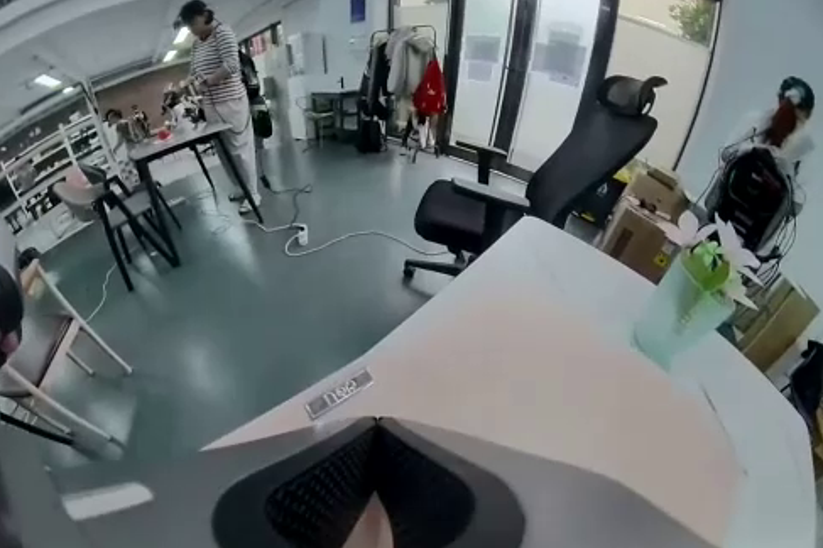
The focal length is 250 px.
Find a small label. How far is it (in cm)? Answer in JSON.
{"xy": [342, 393], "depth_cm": 17.5}
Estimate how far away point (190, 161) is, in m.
3.149
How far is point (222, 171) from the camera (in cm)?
266.5
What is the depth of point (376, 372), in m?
0.188
